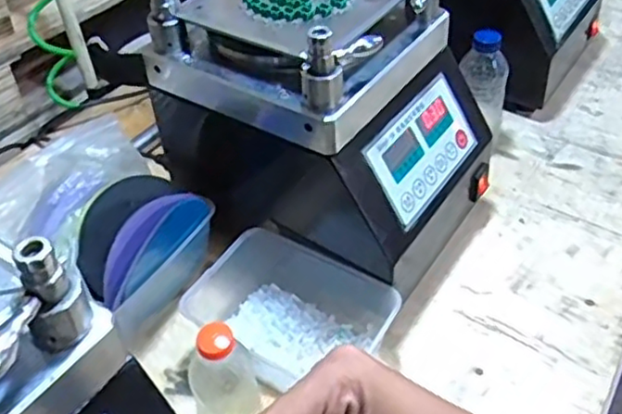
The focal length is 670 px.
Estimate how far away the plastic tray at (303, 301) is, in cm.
63.3
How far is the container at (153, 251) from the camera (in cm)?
64.8
